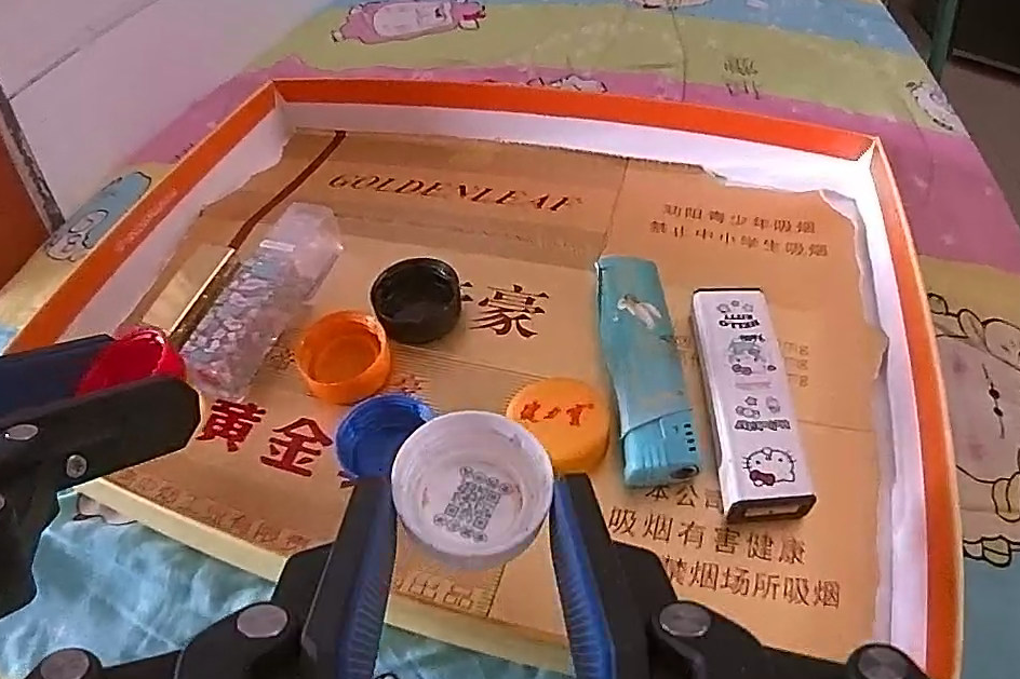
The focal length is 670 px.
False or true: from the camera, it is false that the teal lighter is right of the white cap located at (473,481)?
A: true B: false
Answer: B
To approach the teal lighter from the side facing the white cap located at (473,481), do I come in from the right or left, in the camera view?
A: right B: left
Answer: B
